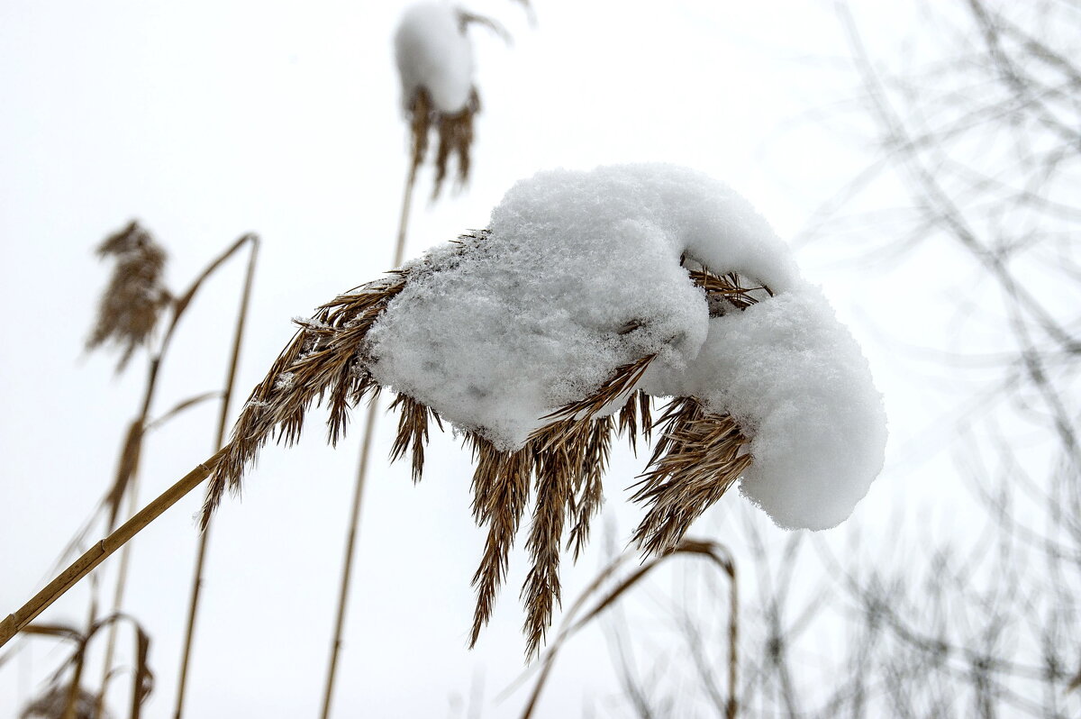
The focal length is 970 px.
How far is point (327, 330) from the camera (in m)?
0.323
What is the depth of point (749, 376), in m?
0.324
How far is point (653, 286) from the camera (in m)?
0.321
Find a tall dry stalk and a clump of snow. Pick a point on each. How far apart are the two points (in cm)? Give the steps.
Tall dry stalk: pixel (497, 474), depth ≈ 33.0 cm
Clump of snow: pixel (631, 307), depth ≈ 31.9 cm
Difference across the image ≈ 7.1 cm
Depth difference = 33.0 - 31.9 = 1.1 cm
Total distance = √(difference across the image² + depth difference²) = √(7.1² + 1.1²) = 7.2 cm
